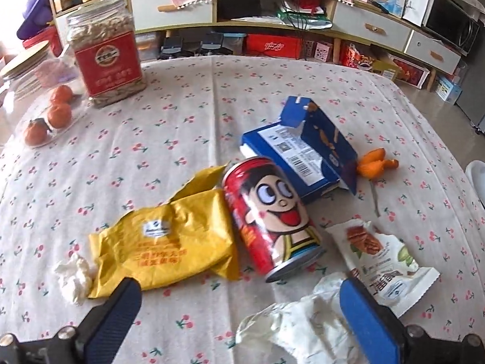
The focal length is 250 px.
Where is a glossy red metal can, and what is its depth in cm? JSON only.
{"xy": [274, 221], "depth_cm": 16.0}
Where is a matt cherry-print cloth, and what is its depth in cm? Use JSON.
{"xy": [210, 113], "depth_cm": 27.8}
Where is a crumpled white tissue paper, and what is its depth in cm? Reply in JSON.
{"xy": [310, 337], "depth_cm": 12.3}
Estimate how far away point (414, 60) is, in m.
0.988
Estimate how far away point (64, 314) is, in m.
0.154
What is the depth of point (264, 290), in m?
0.181
